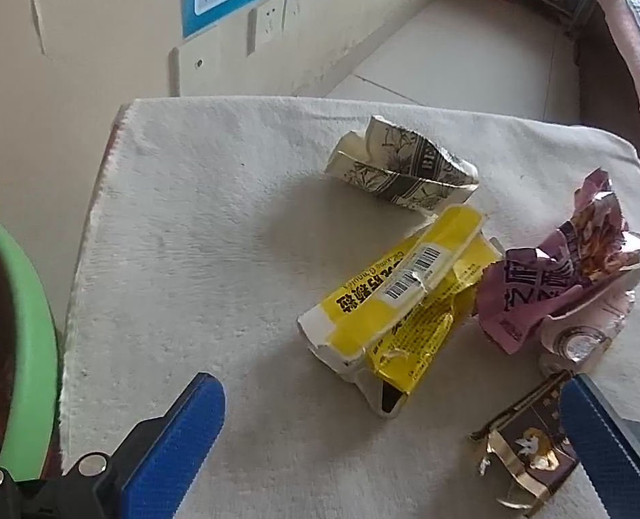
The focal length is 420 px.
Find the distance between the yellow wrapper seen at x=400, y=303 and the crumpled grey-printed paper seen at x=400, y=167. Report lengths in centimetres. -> 10.6 cm.
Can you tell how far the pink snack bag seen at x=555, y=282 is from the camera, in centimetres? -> 20.9 cm.
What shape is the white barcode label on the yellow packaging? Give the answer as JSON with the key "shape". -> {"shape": "rectangle"}
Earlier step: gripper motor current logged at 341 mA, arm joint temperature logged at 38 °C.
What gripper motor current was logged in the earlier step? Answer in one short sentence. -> The gripper motor current was logged at 341 mA.
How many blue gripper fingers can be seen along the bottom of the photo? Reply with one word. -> Two
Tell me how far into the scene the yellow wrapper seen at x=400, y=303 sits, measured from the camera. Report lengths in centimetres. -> 19.7 cm.
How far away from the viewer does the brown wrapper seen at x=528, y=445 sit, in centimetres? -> 18.3 cm.
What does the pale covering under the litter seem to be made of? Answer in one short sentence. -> It seems to be made of soft, fuzzy fabric.
